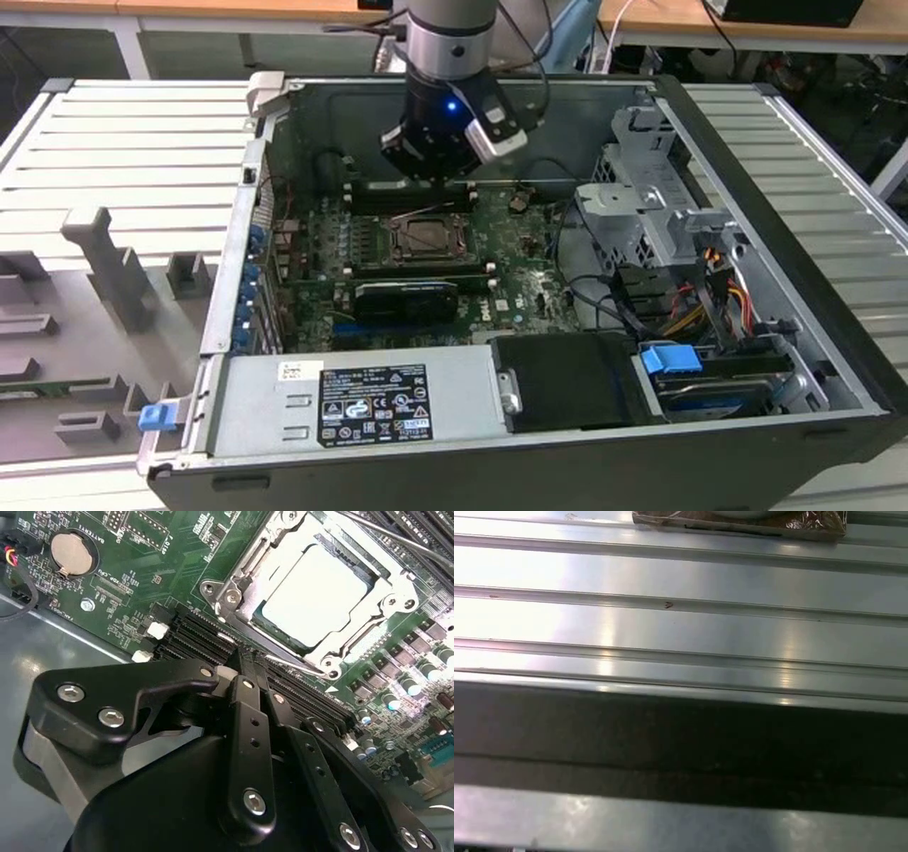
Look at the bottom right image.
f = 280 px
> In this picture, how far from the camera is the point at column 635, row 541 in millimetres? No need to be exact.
Approximately 214 mm.
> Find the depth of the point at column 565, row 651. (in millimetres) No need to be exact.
The point at column 565, row 651 sits about 208 mm away.
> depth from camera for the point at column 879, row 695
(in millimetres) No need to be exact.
The point at column 879, row 695 sits about 201 mm away.
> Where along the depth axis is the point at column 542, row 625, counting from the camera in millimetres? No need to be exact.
The camera is 209 mm from the point at column 542, row 625.
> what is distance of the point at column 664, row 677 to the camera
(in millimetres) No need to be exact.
Looks like 205 mm.
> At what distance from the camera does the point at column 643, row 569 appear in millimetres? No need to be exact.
Close to 213 mm.
